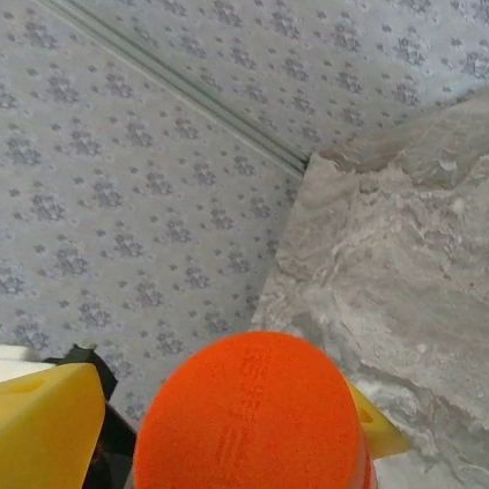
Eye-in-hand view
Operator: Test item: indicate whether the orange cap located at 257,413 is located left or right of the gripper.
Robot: Left
